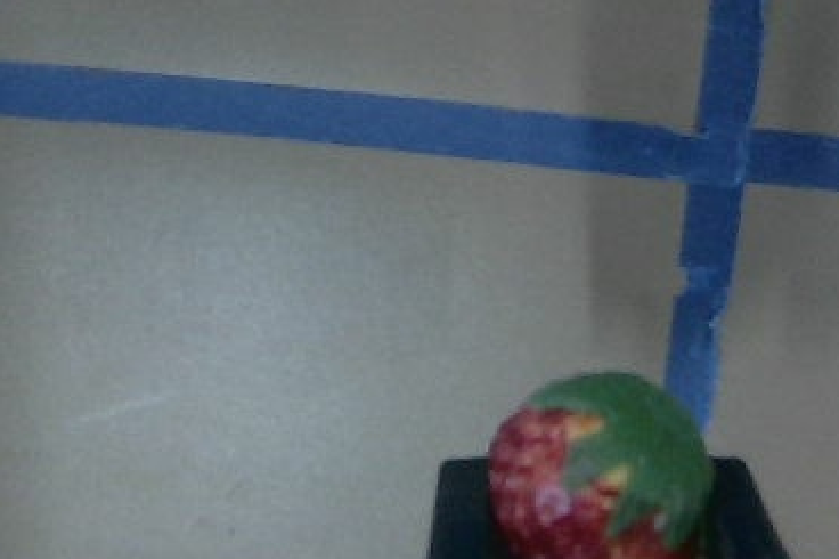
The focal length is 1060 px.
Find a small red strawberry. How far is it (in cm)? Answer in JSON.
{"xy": [596, 466], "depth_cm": 12.9}
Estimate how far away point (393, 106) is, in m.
0.188
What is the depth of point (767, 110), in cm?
18.5
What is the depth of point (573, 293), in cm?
19.2
